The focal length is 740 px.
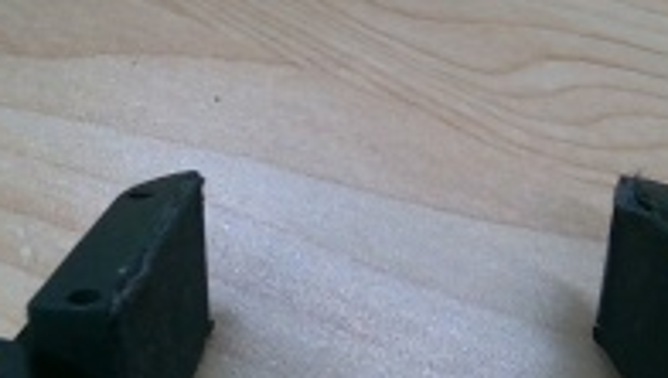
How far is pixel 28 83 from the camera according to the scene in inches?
5.23

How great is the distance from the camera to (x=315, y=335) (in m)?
0.105

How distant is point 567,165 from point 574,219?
0.011 m

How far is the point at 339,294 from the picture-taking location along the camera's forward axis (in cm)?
10.9

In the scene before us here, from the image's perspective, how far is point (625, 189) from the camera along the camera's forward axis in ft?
0.305

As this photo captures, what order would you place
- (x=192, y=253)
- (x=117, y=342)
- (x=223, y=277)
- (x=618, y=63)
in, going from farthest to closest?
(x=618, y=63) > (x=223, y=277) > (x=192, y=253) > (x=117, y=342)

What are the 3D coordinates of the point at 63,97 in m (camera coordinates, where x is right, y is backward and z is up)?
(-0.048, -0.131, 0.016)

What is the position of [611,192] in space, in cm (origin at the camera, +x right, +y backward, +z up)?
(4.5, -11.9, -0.1)

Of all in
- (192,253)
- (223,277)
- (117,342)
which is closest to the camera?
(117,342)

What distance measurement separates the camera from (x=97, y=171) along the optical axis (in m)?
0.122

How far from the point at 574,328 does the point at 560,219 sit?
0.019 metres

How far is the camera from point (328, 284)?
110 millimetres

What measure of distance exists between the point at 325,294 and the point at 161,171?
3.5 centimetres

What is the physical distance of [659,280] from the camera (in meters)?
0.081

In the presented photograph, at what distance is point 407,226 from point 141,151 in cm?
4.6

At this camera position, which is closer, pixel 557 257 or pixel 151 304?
pixel 151 304

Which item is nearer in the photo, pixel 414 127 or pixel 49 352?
pixel 49 352

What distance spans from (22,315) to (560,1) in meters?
0.112

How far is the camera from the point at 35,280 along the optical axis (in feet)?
0.362

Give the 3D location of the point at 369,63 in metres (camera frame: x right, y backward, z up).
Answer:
(0.007, -0.136, 0.023)

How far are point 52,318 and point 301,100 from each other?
0.073 m

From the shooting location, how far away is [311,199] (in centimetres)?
11.9

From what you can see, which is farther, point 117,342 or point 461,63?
point 461,63
